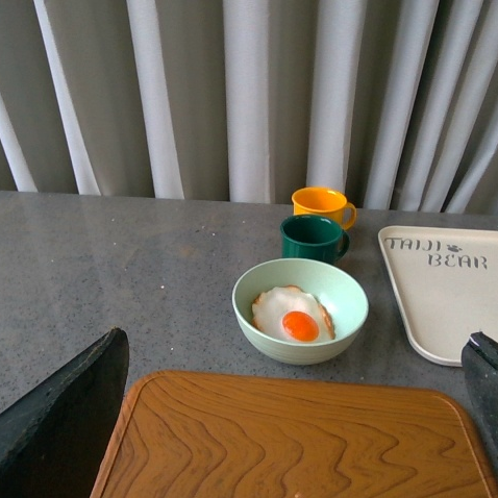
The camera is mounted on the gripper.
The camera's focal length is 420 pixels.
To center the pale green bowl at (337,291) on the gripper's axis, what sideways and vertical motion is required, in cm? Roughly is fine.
8 to the right / 18 down

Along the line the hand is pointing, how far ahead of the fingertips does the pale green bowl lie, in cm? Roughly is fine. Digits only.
28

